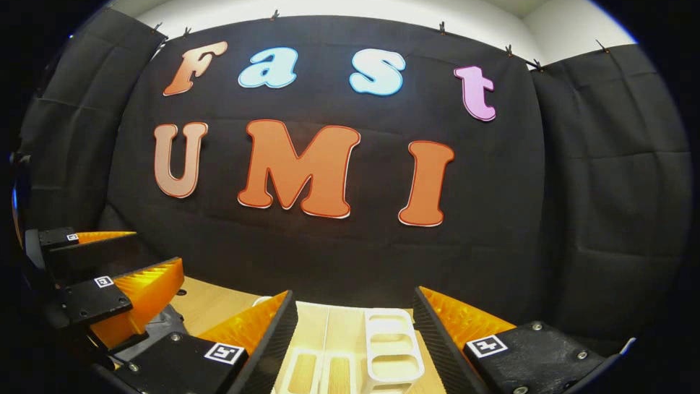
What's the distance from my viewpoint to the bookshelf at (381, 358)?

31.5 cm

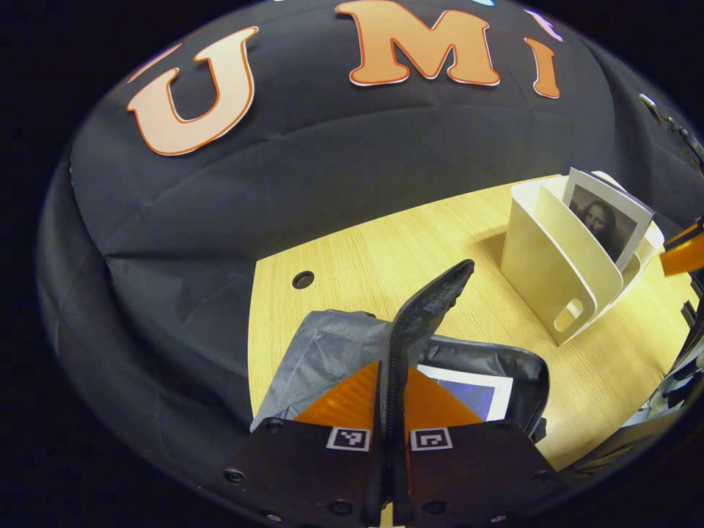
What's the distance from my viewpoint to the light wooden table at (372, 257)?

53.5 cm

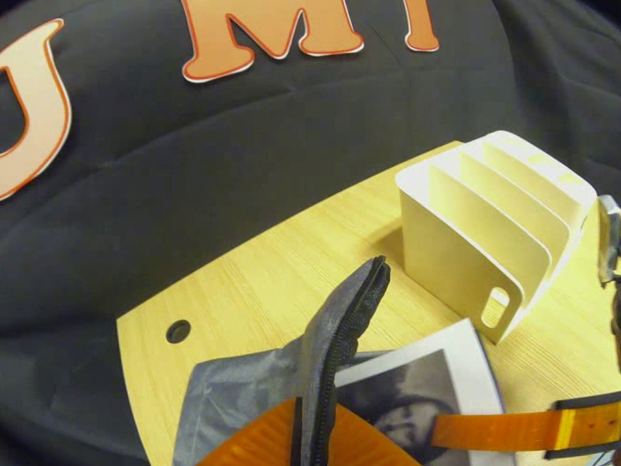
What's the distance from my viewpoint to the white slotted bookshelf at (491, 226)?

36.7 cm

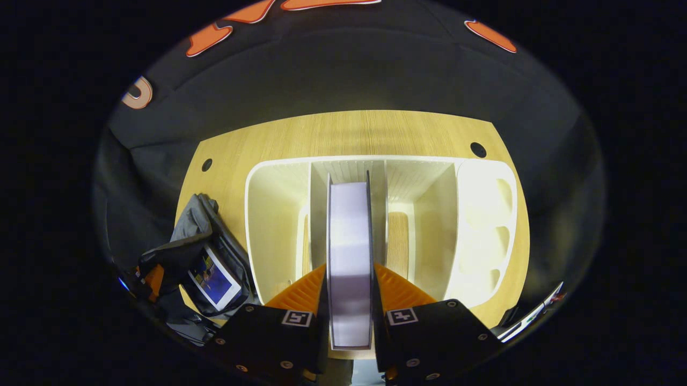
What's the distance from my viewpoint to pixel (341, 263)?

12.5 cm

